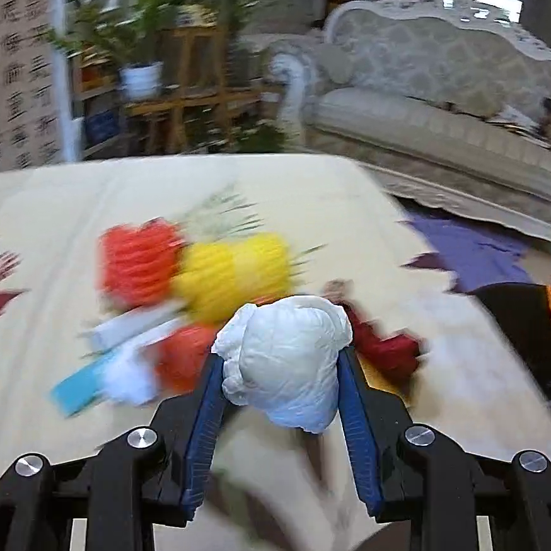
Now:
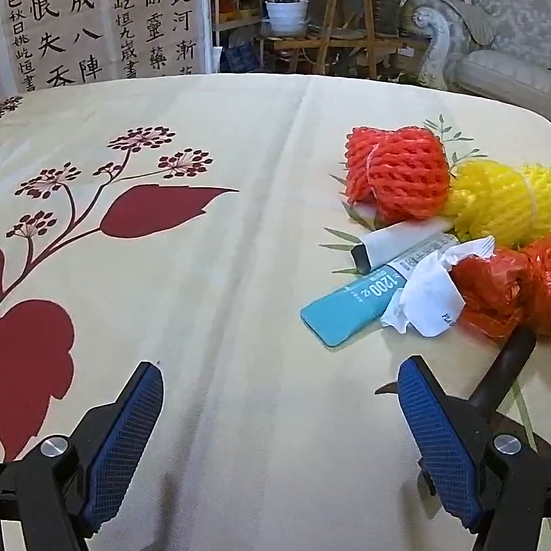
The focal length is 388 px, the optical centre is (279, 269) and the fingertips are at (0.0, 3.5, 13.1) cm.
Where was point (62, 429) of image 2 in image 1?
out of view
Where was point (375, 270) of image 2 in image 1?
[107, 352]
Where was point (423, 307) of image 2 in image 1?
[125, 382]
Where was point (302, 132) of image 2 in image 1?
[93, 226]
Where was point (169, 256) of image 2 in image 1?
out of view
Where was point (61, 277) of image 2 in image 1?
out of view
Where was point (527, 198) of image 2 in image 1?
[236, 274]
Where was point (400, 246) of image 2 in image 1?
[130, 330]
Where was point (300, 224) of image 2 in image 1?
[66, 317]
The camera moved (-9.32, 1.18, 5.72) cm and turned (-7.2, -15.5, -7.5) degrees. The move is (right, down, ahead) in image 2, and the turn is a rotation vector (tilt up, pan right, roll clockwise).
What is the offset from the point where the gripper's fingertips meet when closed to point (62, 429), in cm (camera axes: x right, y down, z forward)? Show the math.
In image 1: out of view, so can't triangulate
Depth by eye ≈ 12.7 cm
Right of the camera ≈ -8.6 cm
Down from the camera ≈ 6.4 cm
Offset = (right, down, depth) − fingertips = (-8.6, 6.4, 12.7) − (0.0, 3.5, 13.1) = (-8.6, 2.9, -0.4) cm
Between the fingers? no
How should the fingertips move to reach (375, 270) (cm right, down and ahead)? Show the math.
In image 1: (107, 352)
Lens distortion: too large to triangulate
Depth by eye ≈ 18.5 cm
Right of the camera = (x − centre x) × depth ÷ focal length = (375 − 279) × 18.5 ÷ 388 = 4.6 cm
Down from the camera = (y − centre y) × depth ÷ focal length = (270 − 269) × 18.5 ÷ 388 = 0.0 cm
Offset = (right, down, depth) − fingertips = (4.6, 0.0, 18.5) − (0.0, 3.5, 13.1) = (4.6, -3.5, 5.4) cm
Between the fingers? no
